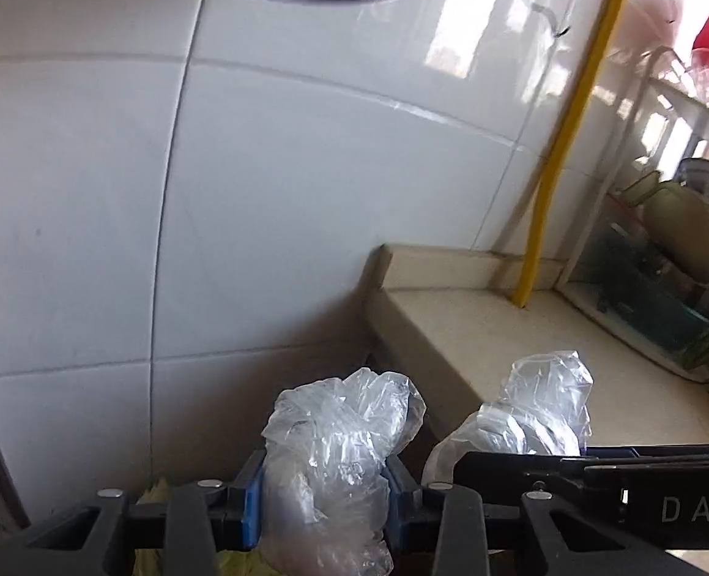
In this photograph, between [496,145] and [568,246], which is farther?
[568,246]

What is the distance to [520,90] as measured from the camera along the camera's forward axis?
39.9 cm

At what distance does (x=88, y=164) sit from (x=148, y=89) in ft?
0.20

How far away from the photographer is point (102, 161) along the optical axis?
0.26 meters

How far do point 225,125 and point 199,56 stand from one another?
0.05 metres

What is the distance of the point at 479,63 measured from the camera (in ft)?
1.18

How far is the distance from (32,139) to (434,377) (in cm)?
35.6

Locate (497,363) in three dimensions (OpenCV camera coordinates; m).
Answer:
(0.127, 0.064, 0.388)

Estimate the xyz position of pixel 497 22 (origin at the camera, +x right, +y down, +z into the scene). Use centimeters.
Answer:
(12.7, -23.7, 34.2)

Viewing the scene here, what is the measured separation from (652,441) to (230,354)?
41.7 centimetres

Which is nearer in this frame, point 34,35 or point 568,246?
point 34,35

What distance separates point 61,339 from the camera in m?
0.30

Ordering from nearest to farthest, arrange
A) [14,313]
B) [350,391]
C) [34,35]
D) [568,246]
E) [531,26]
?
[350,391] → [34,35] → [14,313] → [531,26] → [568,246]

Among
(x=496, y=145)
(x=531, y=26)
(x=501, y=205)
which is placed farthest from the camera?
(x=501, y=205)

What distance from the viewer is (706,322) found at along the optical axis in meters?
0.50

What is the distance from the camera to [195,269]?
0.34 m

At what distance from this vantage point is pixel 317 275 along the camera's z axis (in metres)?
0.41

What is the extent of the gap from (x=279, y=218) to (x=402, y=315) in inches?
5.68

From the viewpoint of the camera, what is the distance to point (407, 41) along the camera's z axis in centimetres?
31.8

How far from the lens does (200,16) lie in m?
0.24

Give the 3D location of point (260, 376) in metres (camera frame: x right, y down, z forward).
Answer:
(-0.092, 0.086, 0.437)

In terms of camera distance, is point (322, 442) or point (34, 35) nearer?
point (322, 442)

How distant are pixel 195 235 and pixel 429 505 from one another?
0.916 ft
